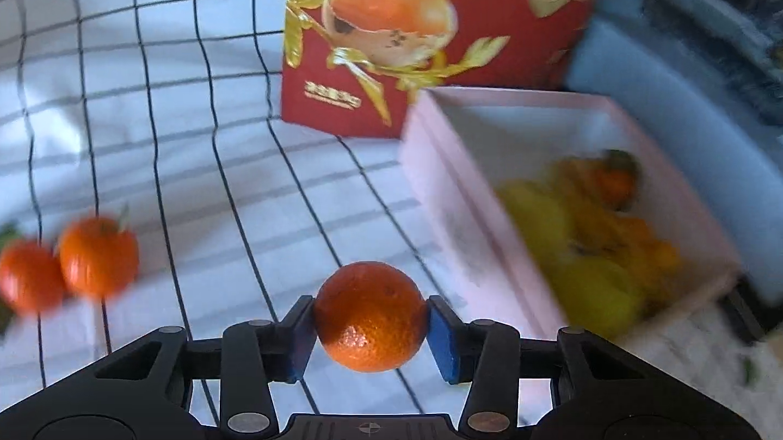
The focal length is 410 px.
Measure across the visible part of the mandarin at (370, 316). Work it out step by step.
Physical size ≈ 3.9 cm
Edges: (363, 261), (379, 372)
Apparent size = √((379 − 363)² + (372 − 261)²) = 112 px
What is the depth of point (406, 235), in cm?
26.0
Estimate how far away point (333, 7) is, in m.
0.241
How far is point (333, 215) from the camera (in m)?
0.262
